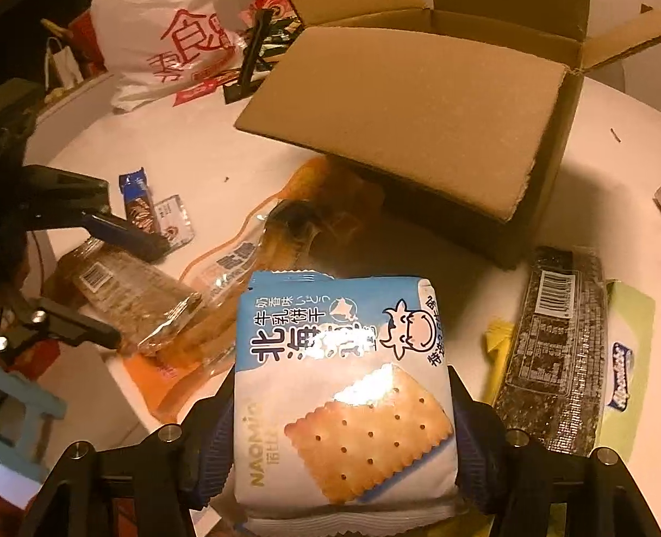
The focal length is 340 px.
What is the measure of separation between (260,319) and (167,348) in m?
0.077

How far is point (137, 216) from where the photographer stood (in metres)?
0.223

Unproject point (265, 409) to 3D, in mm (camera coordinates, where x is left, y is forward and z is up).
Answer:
(18, 87, -39)

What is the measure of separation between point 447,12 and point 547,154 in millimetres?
196

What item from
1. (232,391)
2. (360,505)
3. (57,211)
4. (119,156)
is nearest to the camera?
(360,505)

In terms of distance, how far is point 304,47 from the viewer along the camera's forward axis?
13.9 cm

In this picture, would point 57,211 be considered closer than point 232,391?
No

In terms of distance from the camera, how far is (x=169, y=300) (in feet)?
0.526

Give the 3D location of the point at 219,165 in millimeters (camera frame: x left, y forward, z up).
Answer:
(101, 284, 94)

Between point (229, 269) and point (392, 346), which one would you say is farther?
point (229, 269)

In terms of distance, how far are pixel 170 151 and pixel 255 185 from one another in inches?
6.24

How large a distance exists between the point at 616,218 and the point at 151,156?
460mm

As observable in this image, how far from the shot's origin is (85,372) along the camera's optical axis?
1.046 metres

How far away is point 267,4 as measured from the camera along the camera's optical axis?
0.587 m

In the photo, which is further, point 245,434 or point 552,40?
point 552,40

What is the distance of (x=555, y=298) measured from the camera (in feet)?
0.417

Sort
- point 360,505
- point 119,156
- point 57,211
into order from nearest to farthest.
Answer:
point 360,505, point 57,211, point 119,156

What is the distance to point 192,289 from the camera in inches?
6.73

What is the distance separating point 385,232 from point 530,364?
116 millimetres

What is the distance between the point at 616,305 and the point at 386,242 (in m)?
0.132

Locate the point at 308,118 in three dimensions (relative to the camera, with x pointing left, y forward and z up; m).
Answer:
(0.009, 0.123, 0.059)

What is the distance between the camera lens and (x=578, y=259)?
144 millimetres

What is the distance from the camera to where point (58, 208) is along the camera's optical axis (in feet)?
0.539
